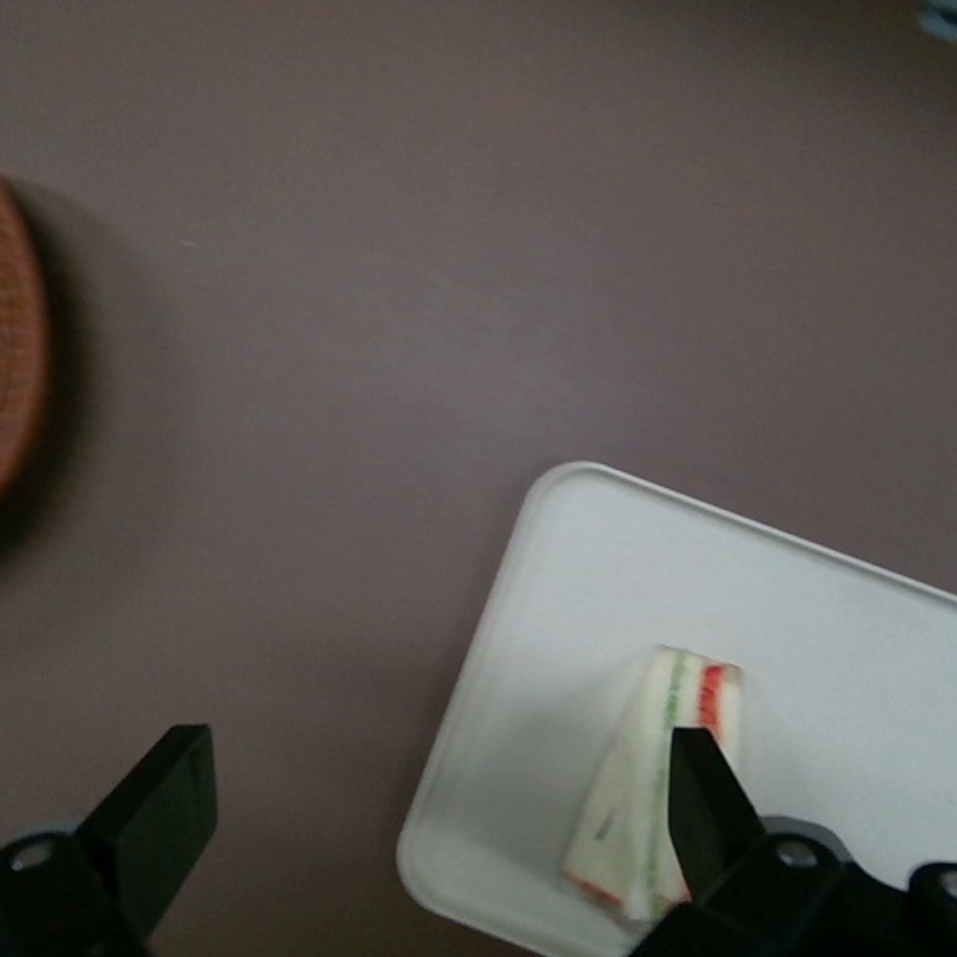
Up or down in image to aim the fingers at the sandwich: down
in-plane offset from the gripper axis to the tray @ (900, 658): right by 0.231 meters, then down by 0.084 meters
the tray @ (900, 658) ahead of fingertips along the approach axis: 0.248 meters
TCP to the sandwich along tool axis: 0.188 meters
